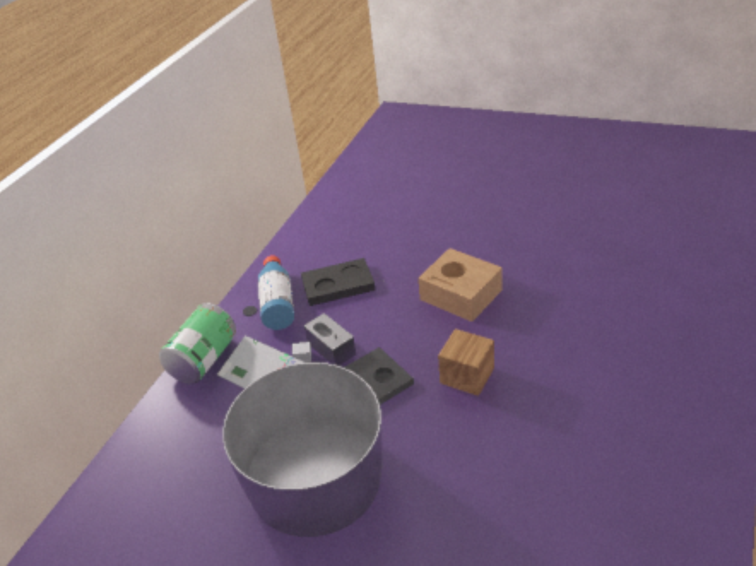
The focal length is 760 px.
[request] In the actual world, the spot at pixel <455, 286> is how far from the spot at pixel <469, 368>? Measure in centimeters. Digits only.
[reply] 18
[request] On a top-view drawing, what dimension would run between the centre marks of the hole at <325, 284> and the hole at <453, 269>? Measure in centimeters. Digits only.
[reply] 21
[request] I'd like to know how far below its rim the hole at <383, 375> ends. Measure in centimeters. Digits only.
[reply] 1
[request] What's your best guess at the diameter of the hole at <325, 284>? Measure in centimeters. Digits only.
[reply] 4
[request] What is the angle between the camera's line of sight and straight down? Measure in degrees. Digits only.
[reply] 50
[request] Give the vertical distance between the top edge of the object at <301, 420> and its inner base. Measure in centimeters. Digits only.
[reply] 10
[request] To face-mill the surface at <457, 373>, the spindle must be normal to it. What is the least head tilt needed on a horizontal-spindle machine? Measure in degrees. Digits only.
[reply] 0
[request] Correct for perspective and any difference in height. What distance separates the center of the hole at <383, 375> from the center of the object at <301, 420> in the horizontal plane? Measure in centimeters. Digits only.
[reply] 18
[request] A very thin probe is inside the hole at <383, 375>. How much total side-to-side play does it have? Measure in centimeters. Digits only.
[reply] 3
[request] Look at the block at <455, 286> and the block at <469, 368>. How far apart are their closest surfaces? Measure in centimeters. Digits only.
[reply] 8
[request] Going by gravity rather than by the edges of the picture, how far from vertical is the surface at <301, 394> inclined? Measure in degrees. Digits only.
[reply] 5
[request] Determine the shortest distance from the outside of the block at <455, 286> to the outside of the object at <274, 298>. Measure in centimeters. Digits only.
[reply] 20
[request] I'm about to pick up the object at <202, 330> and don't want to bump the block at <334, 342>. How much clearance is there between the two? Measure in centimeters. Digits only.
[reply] 11
